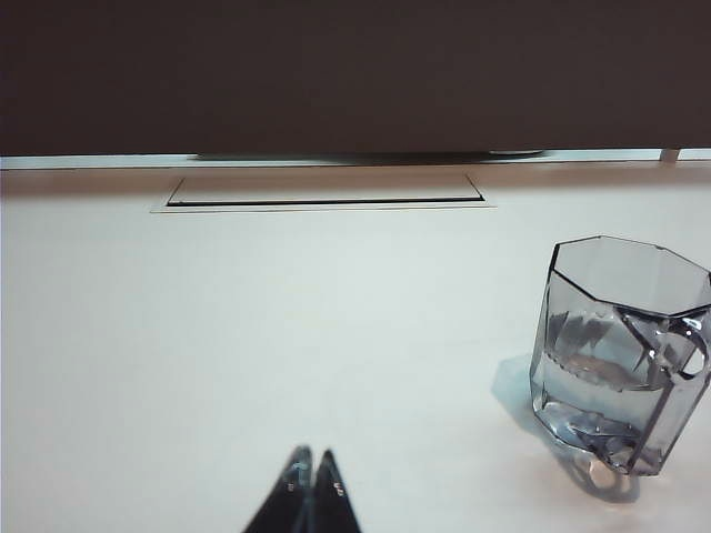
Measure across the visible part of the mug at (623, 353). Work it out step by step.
Real size ~ 12.1 cm
Edges: (603, 461), (644, 243)
Size in the image = sqrt((644 - 603)**2 + (461 - 243)**2) = 222 px
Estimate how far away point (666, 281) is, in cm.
27.9
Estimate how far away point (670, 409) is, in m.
0.22
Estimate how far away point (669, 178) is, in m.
0.68
